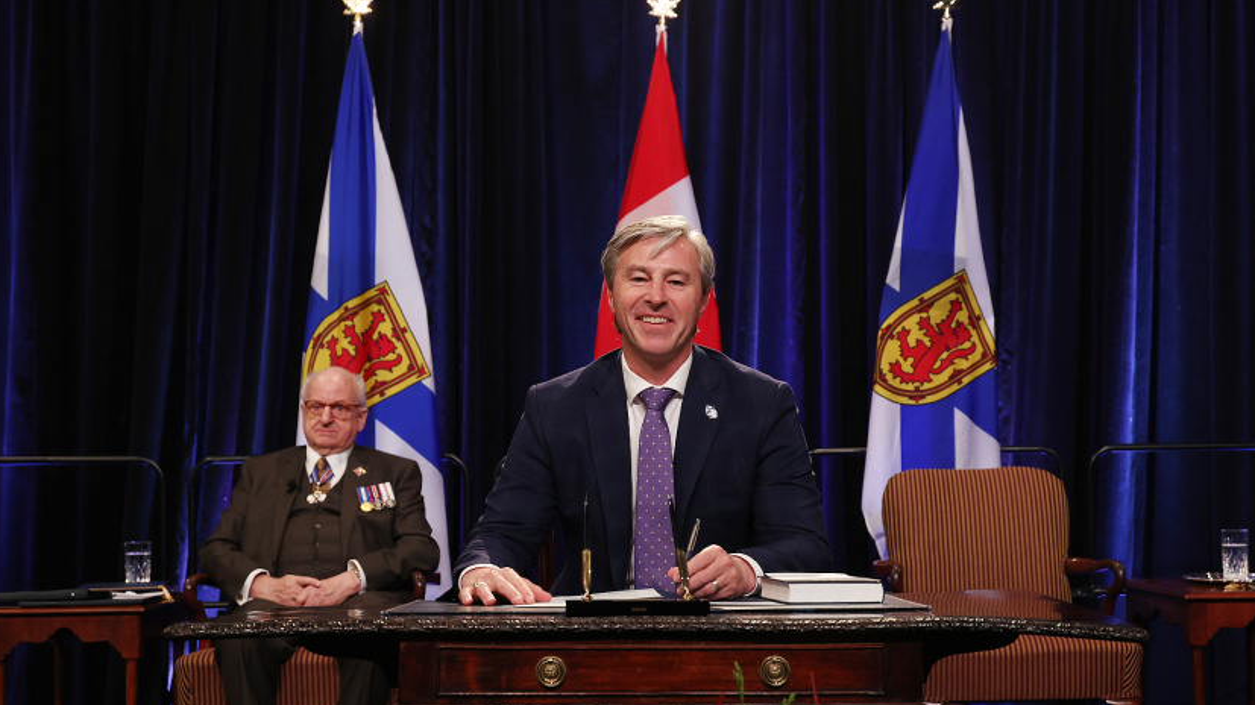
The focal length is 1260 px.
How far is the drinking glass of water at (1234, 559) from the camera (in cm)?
371.5
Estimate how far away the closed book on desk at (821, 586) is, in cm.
176.1
